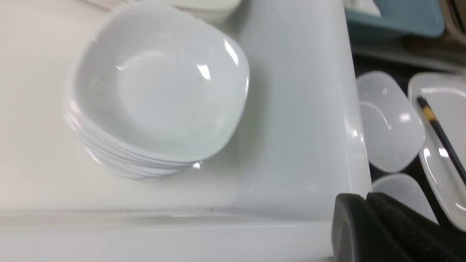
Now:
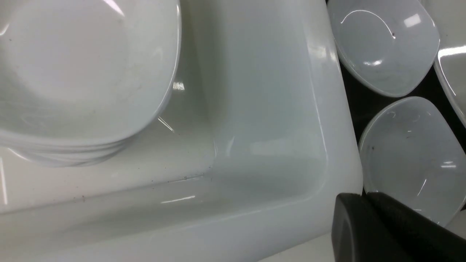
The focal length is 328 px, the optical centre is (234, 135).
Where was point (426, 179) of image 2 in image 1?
hidden
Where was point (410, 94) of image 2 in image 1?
[400, 172]
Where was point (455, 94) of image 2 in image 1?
[436, 183]
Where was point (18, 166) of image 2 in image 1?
[84, 175]
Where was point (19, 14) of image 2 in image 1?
[131, 60]
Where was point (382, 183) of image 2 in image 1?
hidden
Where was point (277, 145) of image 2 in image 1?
[304, 188]
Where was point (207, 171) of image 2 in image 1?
[230, 208]
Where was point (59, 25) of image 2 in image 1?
[157, 73]
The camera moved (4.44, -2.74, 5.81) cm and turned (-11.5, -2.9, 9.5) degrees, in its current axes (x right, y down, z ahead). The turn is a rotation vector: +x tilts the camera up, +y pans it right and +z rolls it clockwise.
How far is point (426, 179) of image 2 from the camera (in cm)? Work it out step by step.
Same point in image 1: hidden, so can't triangulate
Depth ~ 37.2 cm
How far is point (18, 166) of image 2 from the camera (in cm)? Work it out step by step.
Same point in image 1: (84, 175)
Lens distortion: small
With the camera's turn undone = (84, 175) rotated by (11.5, 2.9, -9.5) degrees = (108, 131)
Parallax in x = 108 - 18 = 90 px
Pixels from centre = 108 - 234 = -126 px
Depth = (focal length * move right - pixels from centre * move ahead) / parallax = (328 * 4.44 - (-126) * 5.81) / 90 = (1456.32 - (-732.06)) / 90 = 2188.38 / 90 = 24.3 cm
